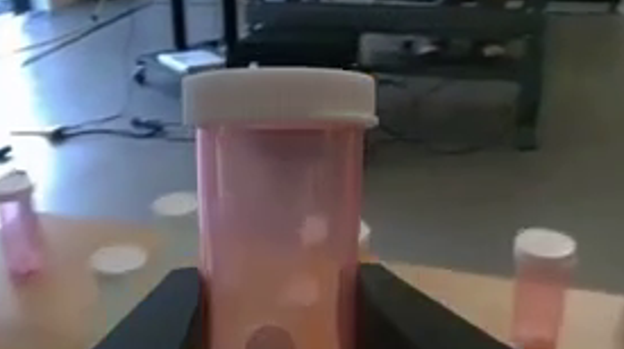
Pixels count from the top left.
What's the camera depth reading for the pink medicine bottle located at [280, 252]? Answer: It's roughly 0.3ft from the lens.
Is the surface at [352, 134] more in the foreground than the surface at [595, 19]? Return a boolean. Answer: true
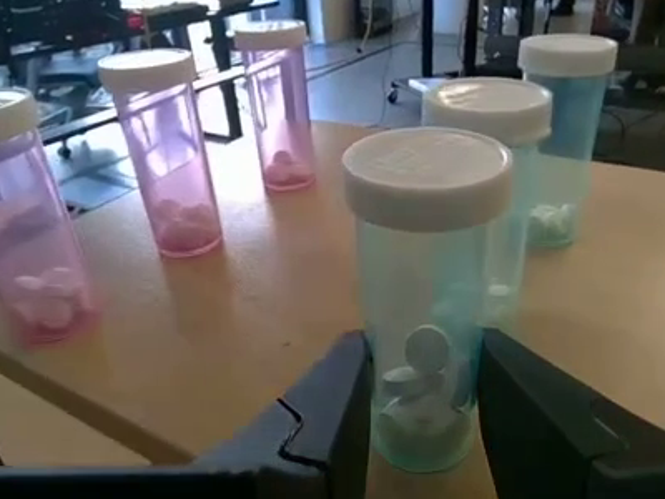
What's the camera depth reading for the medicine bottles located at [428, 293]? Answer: It's roughly 0.3ft from the lens.
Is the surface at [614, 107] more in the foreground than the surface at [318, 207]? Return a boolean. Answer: false
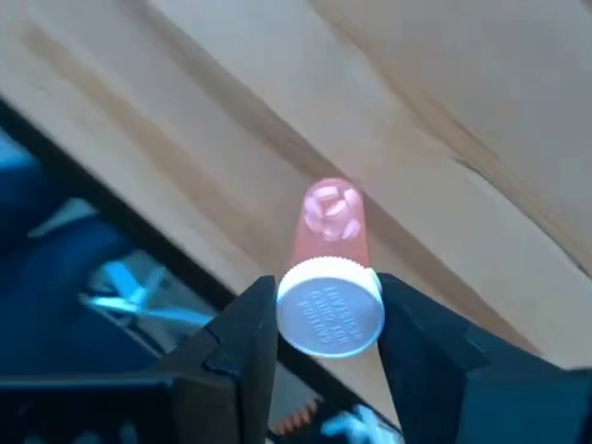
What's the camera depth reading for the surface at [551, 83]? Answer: It's roughly 0.4ft from the lens.
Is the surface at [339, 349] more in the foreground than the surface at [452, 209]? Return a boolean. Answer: true
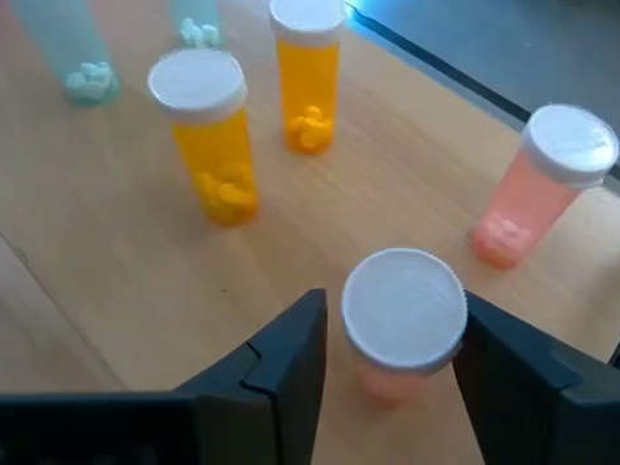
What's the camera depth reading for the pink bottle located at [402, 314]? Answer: It's roughly 0.3ft from the lens.
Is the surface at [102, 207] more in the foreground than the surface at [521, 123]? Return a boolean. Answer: true
